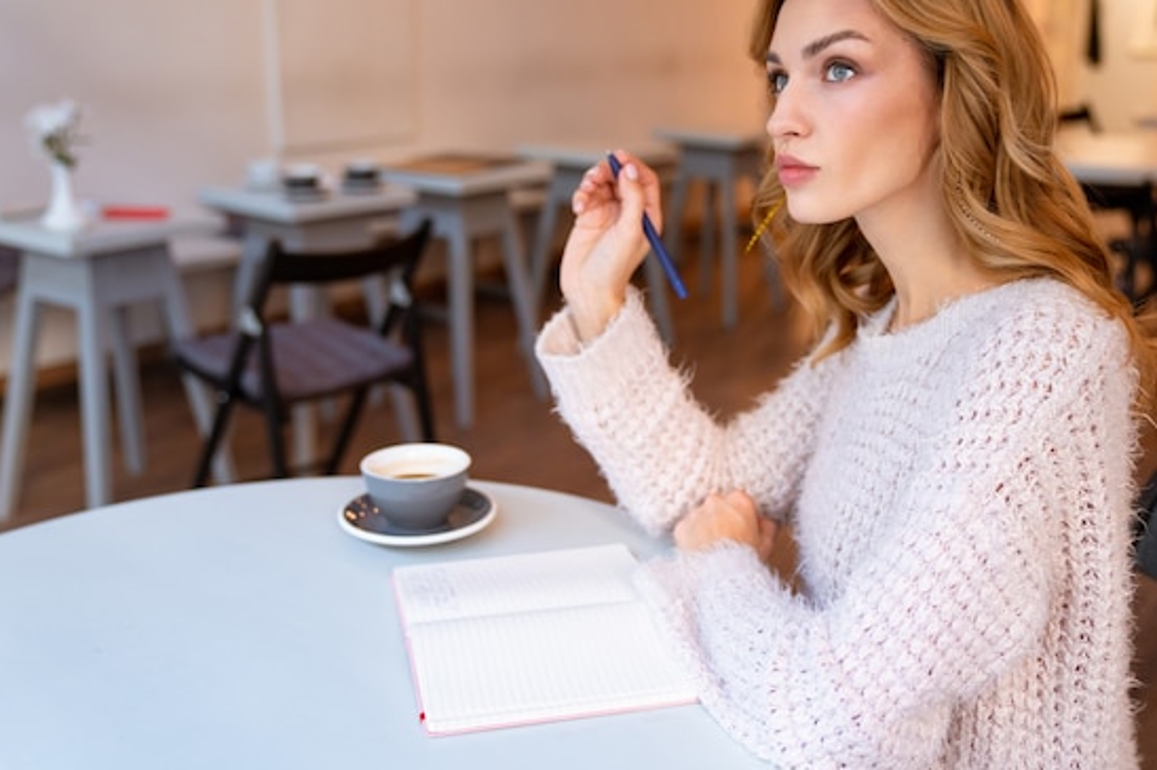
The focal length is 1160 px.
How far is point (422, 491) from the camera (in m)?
1.109
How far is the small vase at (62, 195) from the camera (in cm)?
254.5
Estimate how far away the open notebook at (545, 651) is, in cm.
92.4
